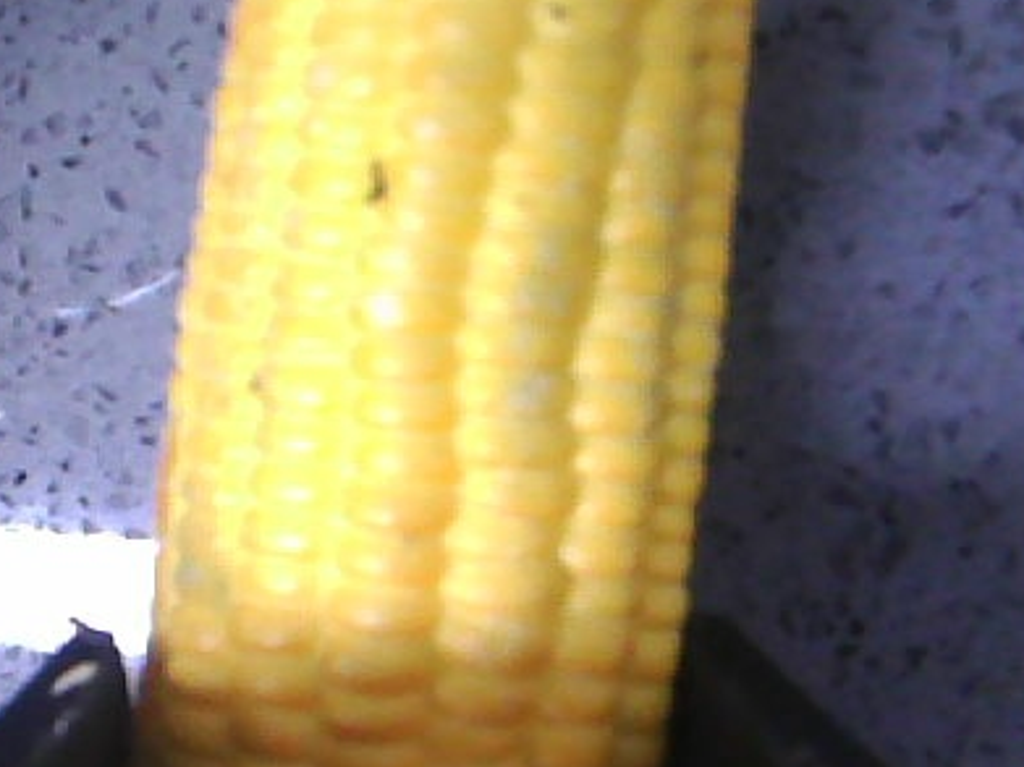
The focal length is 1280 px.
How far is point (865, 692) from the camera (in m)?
0.135
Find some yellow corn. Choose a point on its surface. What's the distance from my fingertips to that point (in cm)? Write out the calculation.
Where the fingertips would meet: at (400, 720), depth ≈ 11.7 cm
Yellow corn: at (449, 336), depth ≈ 9.4 cm
Forward = object depth − fingertip depth = 9.4 − 11.7 = -2.3 cm
Right of the fingertips ≈ 0.3 cm
Down from the fingertips ≈ -3.4 cm
Straight-line distance = √(forward² + right² + down²) = √((-2.3)² + 0.3² + (-3.4)²) = 4.1 cm
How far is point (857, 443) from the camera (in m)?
0.135
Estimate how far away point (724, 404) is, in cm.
13.8
